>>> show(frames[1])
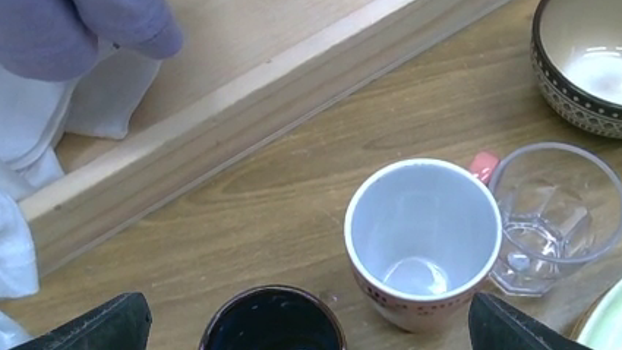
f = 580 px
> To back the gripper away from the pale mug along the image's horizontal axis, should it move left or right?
left
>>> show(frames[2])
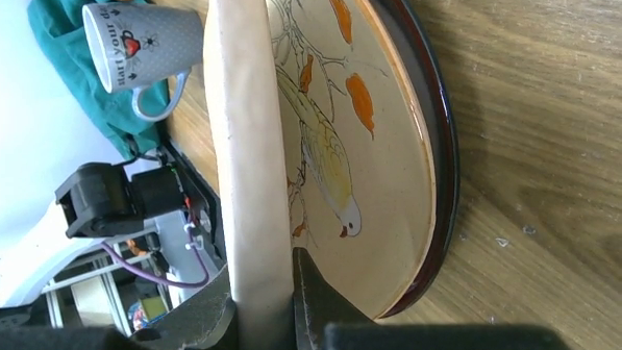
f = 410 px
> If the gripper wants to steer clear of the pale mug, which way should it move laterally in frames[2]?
right
